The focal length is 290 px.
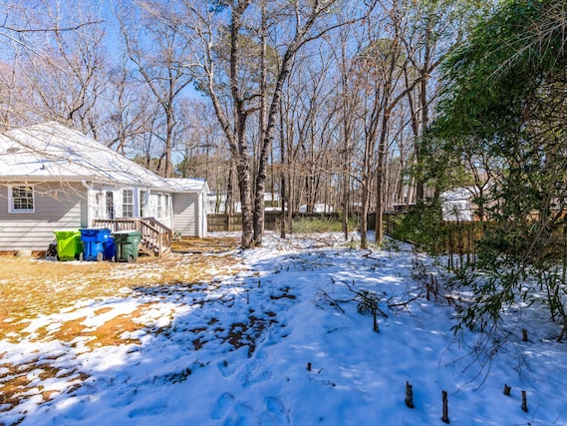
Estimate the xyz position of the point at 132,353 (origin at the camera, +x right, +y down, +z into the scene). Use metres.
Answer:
(-1.73, 1.61, 3.33)

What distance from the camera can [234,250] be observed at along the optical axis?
34.6 feet

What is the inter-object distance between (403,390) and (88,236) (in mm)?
9060

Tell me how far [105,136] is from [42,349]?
2009 centimetres

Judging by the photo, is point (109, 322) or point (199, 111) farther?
point (199, 111)

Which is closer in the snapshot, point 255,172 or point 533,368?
point 533,368

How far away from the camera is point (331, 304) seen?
424cm

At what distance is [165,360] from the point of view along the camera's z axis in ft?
10.4

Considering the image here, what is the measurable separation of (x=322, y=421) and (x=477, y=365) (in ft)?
5.89

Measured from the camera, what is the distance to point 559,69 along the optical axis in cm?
270

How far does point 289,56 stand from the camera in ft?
31.8

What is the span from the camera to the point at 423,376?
2.74 m

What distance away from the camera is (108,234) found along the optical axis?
8710 millimetres

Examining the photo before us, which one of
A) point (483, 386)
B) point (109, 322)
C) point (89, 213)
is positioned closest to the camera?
point (483, 386)

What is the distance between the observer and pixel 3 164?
9.32 meters

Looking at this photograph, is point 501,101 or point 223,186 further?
point 223,186

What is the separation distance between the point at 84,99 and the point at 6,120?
54.6 feet

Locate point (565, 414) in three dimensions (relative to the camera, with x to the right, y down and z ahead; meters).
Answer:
(2.20, 1.57, 2.24)

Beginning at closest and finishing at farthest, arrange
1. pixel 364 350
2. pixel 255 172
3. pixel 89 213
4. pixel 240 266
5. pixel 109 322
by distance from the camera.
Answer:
pixel 364 350 < pixel 109 322 < pixel 240 266 < pixel 89 213 < pixel 255 172

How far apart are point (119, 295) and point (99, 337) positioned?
1746mm

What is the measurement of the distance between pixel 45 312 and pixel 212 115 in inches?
876

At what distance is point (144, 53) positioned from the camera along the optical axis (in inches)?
553

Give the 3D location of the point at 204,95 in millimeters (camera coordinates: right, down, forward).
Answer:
(-3898, -5822, 14355)
